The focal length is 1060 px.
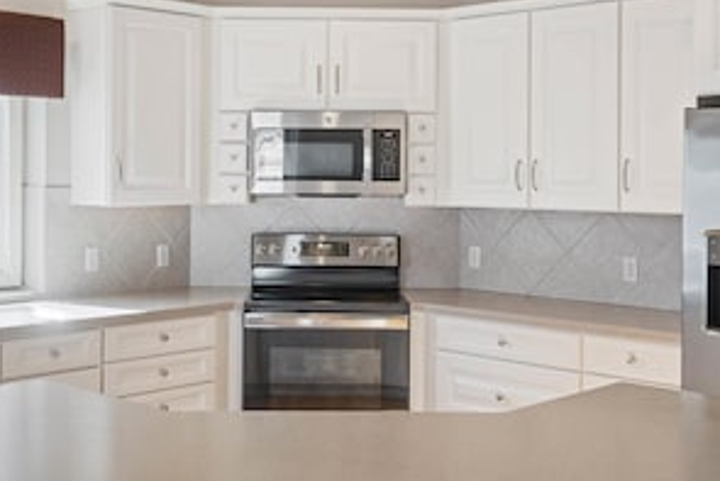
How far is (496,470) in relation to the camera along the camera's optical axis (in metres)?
1.79

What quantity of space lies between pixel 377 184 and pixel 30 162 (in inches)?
59.2

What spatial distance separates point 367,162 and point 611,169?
1.07m

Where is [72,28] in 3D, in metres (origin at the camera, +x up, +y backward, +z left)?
(0.92, -4.51, 1.24)

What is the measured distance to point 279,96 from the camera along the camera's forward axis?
4705mm

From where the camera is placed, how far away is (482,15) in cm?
461

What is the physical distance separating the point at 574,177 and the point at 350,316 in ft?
3.62

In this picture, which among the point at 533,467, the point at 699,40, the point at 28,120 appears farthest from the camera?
the point at 28,120

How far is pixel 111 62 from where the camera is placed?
437 cm

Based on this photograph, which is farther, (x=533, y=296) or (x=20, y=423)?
(x=533, y=296)

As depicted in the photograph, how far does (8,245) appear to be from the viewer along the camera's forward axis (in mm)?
4531

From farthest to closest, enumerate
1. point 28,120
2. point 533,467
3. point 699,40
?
point 28,120 → point 699,40 → point 533,467

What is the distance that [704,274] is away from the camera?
357 centimetres

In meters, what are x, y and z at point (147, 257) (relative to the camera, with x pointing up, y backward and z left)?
(-0.08, -4.91, 0.98)

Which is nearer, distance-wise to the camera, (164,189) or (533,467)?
(533,467)

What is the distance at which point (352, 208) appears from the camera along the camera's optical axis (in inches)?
199

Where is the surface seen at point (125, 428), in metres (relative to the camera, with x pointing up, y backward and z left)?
(-0.35, -2.04, 0.44)

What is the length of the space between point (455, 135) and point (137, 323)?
1615 mm

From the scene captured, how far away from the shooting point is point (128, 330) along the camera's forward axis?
13.8 ft

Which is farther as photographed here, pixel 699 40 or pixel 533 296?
pixel 533 296

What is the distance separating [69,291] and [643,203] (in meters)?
2.43

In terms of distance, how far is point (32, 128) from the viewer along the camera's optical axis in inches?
179

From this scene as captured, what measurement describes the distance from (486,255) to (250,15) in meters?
1.59
